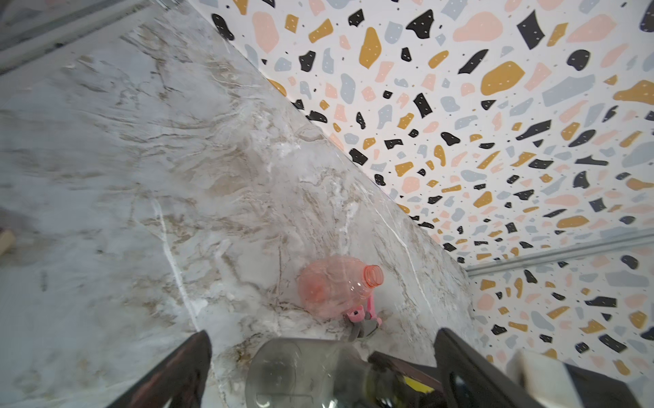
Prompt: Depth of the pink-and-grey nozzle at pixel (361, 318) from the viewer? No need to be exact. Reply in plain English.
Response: The distance from the camera to the pink-and-grey nozzle at pixel (361, 318) is 16 in.

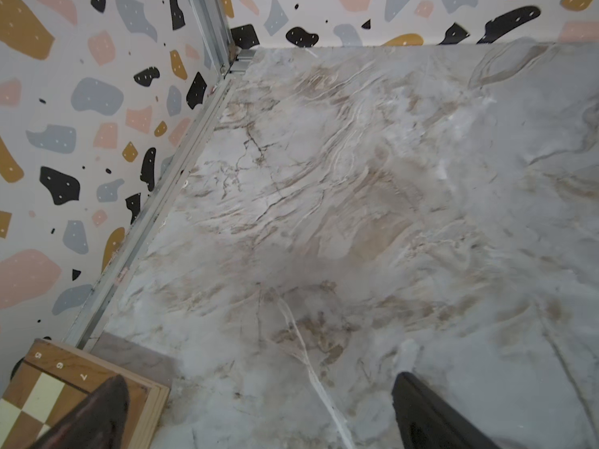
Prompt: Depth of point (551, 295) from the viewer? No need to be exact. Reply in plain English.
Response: The distance from the camera to point (551, 295) is 9 in.

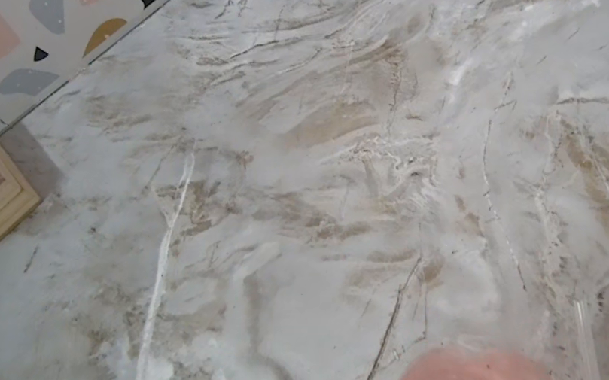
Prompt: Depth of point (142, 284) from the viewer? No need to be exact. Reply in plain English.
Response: The distance from the camera to point (142, 284) is 13 in.

